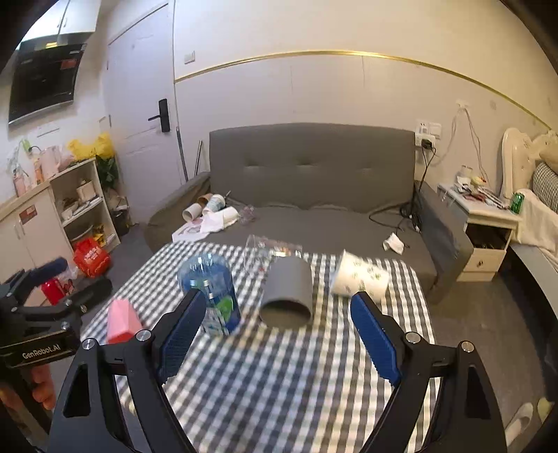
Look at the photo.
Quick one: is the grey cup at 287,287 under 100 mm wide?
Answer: yep
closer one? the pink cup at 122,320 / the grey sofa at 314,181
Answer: the pink cup
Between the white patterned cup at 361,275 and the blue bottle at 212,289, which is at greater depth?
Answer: the white patterned cup
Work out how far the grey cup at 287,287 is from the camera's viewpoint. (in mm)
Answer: 275 mm
